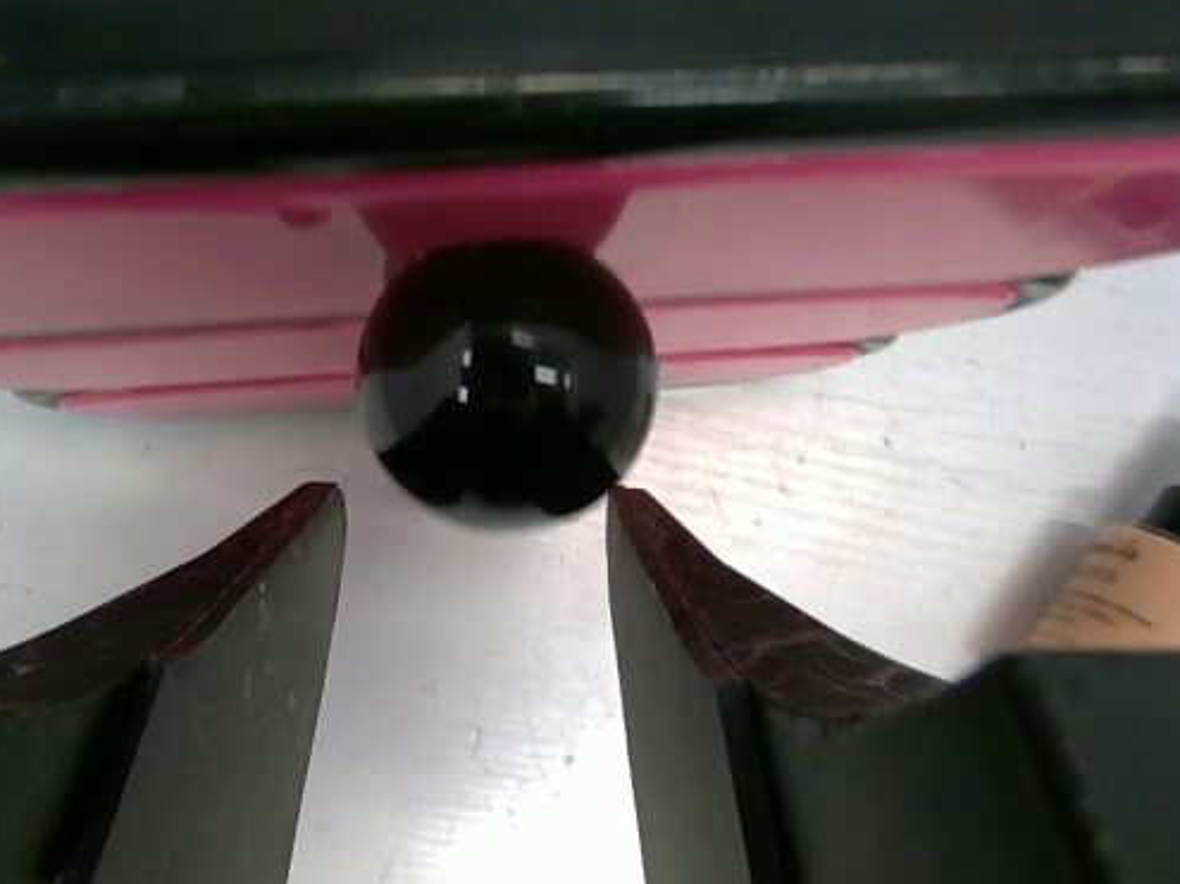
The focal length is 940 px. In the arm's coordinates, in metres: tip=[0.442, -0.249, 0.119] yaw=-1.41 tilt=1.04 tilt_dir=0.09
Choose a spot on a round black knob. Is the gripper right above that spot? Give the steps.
Round black knob: pixel (506, 382)
Where the gripper would land: (470, 507)
Error right in the image ≈ -0.001 m
Error up in the image ≈ 0.010 m
Image right, in the arm's axes = (cos(yaw), sin(yaw)) = (cos(-1.41), sin(-1.41)) = (0.160, -0.987)
Image up, in the arm's axes = (-sin(yaw), cos(yaw)) = (0.987, 0.160)
Move = error right * image right + error up * image up = -0.001 * (0.160, -0.987) + 0.010 * (0.987, 0.160) = (0.010, 0.003) m
Target = tip + move = (0.442, -0.249) + (0.010, 0.003) = (0.452, -0.246) m
Distance to move = sqrt(0.010^2 + 0.003^2) = 0.010 m
Lined up (within 0.02 m)? 0.010 < 0.02, so yes
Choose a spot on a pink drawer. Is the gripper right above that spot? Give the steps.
Pink drawer: pixel (46, 263)
Where the gripper would land: (470, 507)
Error right in the image ≈ -0.045 m
Error up in the image ≈ 0.022 m
Image right, in the arm's axes = (cos(yaw), sin(yaw)) = (cos(-1.41), sin(-1.41)) = (0.160, -0.987)
Image up, in the arm's axes = (-sin(yaw), cos(yaw)) = (0.987, 0.160)
Move = error right * image right + error up * image up = -0.045 * (0.160, -0.987) + 0.022 * (0.987, 0.160) = (0.015, 0.048) m
Target = tip + move = (0.442, -0.249) + (0.015, 0.048) = (0.457, -0.201) m
Distance to move = sqrt(0.015^2 + 0.048^2) = 0.050 m
Lined up (within 0.02 m)? 0.050 >= 0.02, so no
